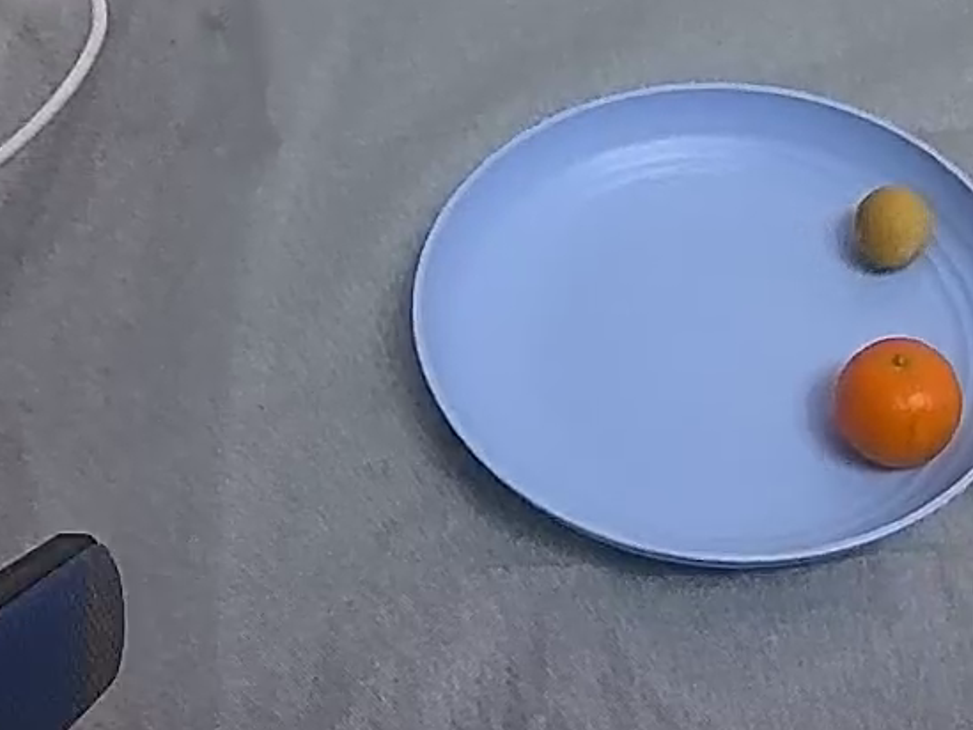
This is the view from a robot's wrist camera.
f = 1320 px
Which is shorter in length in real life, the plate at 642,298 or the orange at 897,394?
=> The orange
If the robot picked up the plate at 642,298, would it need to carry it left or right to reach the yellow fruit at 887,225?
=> Right
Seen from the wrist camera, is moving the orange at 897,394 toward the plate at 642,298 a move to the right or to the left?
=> Left
